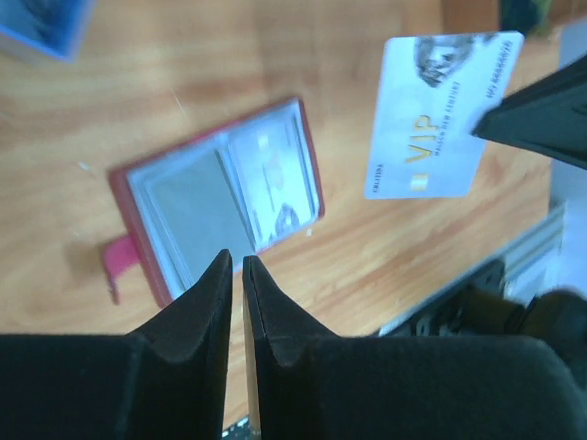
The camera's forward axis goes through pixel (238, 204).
Q: In cm, what is the displacement from the camera's optical center to the credit card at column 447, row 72? Use the axes x forward, y left, z up.
A: (18.6, -9.0, 5.7)
